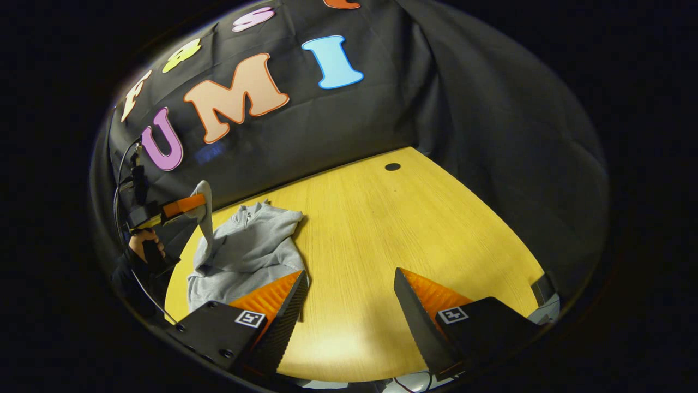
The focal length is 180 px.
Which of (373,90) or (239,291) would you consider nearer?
(239,291)

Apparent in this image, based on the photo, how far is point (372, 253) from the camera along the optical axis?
0.332m

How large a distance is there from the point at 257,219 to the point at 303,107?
474 millimetres

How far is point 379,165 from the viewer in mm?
630

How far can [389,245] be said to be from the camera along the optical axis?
33.7 cm

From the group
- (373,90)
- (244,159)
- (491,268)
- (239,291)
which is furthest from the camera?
(244,159)

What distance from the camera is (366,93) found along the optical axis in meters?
0.530

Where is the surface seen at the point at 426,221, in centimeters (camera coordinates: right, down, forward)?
(17.0, 5.2, 35.7)

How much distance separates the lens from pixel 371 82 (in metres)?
0.506

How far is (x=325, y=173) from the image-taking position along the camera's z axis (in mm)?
698

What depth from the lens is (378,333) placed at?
0.194m

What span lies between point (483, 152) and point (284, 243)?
2.660 ft

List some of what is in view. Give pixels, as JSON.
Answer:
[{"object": "yellow table", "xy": [349, 339]}]

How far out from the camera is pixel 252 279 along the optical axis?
325 millimetres

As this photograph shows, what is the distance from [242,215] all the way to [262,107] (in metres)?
0.467

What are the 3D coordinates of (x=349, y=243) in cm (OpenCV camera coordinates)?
(-0.1, 10.5, 37.0)

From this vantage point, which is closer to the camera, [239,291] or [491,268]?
[491,268]

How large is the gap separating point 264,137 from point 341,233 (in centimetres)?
49.9
